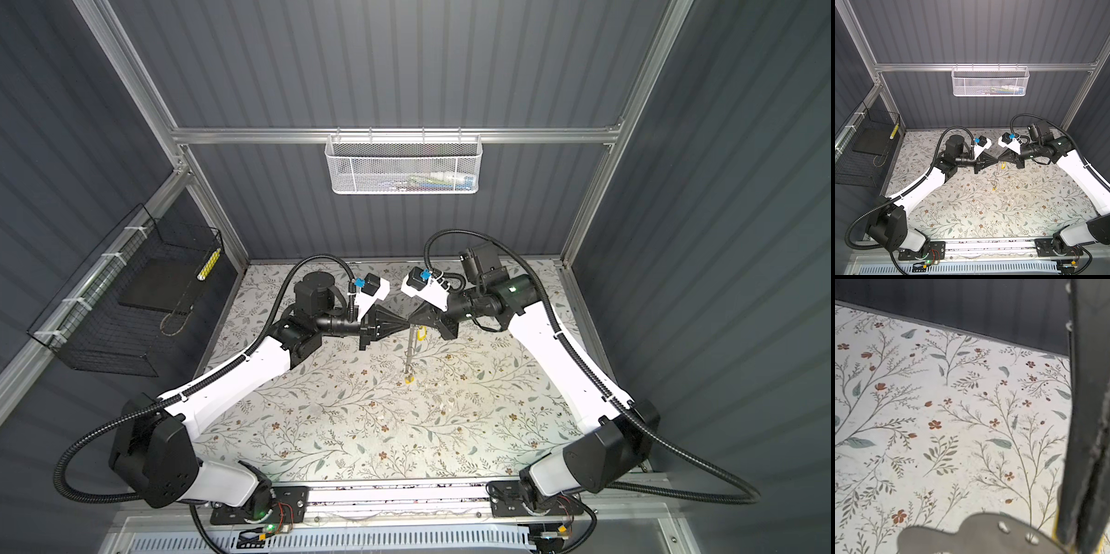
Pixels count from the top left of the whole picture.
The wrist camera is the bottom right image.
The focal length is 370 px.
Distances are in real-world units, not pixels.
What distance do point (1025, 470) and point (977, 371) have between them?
0.20 metres

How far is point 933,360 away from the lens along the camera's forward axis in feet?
2.06

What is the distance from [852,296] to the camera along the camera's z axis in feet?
2.62

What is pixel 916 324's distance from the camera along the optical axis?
69.3 cm

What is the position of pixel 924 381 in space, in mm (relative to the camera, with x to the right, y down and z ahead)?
(-64, -52, 594)

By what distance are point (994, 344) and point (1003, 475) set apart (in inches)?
10.47

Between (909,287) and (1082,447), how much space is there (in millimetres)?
718

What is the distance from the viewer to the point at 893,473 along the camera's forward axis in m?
0.48

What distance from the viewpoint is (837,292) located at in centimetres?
80.2

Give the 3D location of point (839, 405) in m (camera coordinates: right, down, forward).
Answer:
(-0.166, -0.018, 0.554)

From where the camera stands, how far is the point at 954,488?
46.8 centimetres

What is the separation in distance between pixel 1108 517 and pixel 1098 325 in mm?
41

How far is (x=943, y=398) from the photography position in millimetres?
568

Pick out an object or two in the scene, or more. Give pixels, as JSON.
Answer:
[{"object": "keyring", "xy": [980, 549]}]

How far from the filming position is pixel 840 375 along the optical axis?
59.7cm
